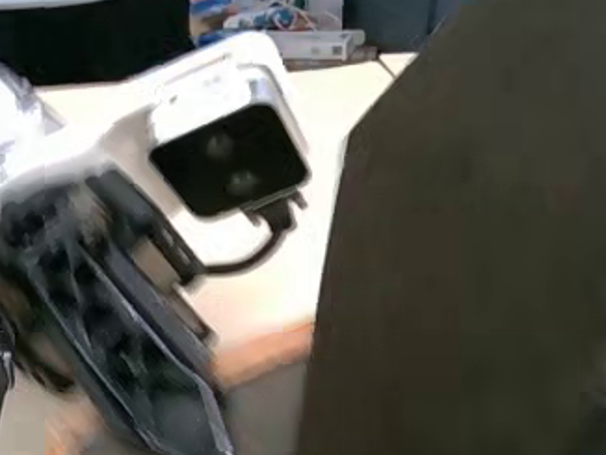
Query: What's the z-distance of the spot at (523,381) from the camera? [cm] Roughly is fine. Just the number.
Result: 9
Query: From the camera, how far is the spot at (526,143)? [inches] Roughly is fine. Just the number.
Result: 3
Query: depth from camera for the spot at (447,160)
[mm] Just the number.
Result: 94
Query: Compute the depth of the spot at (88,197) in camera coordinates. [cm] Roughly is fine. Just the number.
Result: 20
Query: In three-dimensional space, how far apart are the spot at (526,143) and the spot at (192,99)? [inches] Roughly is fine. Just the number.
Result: 6
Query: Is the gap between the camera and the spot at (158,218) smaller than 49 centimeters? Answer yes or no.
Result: yes
